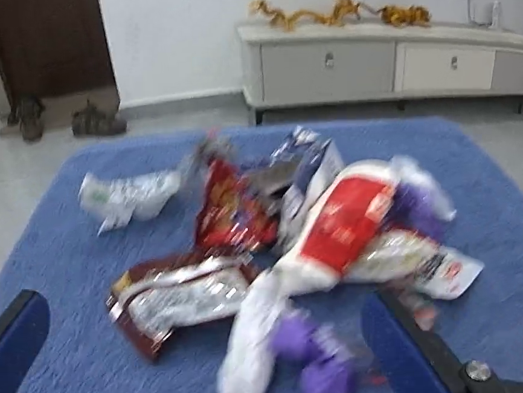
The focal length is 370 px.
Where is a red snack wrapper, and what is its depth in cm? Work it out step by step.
Pixel: (233, 219)
Endpoints: (235, 247), (240, 175)
Apparent size = √((240 − 235)² + (247 − 175)²) = 72 px
True size ≈ 6.2 cm
Distance from the camera = focal length × true size / apparent size = 370 × 6.2 / 72 = 31.9 cm
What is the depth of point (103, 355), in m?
0.251
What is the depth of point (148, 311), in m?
0.251
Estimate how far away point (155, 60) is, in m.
1.626
